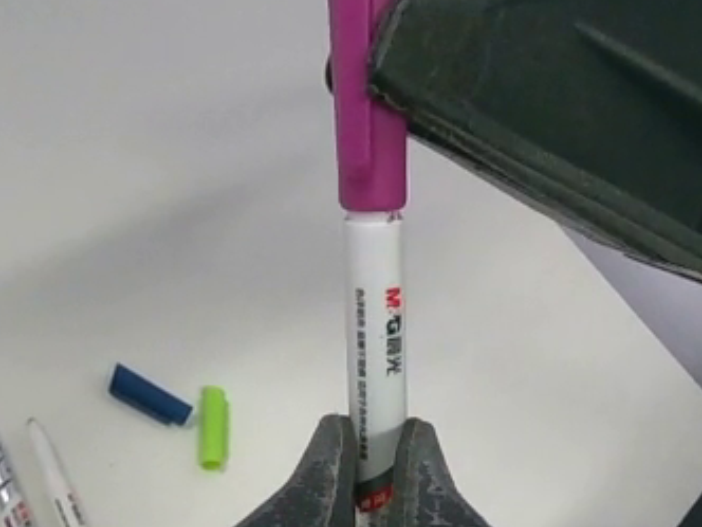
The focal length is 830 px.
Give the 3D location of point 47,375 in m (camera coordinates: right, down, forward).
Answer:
(-0.138, 0.052, 0.387)

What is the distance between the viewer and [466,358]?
1.761 feet

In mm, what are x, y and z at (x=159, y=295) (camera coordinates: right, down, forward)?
(-100, 18, 449)

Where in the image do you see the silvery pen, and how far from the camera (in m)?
[373, 339], 0.134 m

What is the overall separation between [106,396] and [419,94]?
1.009 feet

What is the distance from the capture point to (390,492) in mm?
105

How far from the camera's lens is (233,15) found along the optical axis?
2.165 ft

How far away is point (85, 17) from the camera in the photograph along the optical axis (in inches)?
22.42

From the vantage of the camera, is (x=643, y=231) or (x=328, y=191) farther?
(x=328, y=191)

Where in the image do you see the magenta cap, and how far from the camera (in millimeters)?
(356, 70), 128 millimeters

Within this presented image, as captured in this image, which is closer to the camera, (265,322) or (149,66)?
(265,322)

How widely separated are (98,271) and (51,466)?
11.8 centimetres

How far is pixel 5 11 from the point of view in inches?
20.98

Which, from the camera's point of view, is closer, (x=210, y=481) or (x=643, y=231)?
(x=643, y=231)

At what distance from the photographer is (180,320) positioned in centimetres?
44.4

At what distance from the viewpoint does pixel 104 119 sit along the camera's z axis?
20.30 inches

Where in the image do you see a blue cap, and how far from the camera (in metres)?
[149, 394], 0.395 metres

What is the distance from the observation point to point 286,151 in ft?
1.92

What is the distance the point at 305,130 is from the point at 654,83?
0.48m

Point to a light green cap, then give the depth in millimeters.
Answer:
[212, 428], 400 millimeters

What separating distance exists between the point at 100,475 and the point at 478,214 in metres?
0.38
